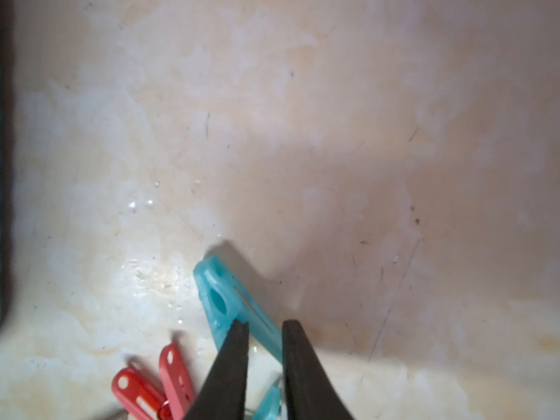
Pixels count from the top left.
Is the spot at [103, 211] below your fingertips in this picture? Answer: No.
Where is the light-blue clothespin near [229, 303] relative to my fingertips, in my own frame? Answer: 1.8 cm to the left, 1.3 cm up and 0.7 cm forward in the gripper frame.
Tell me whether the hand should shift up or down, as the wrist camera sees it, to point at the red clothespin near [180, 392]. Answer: The gripper should go down.
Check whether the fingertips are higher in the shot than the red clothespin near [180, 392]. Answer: Yes.
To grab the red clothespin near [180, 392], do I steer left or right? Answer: Easy: left.
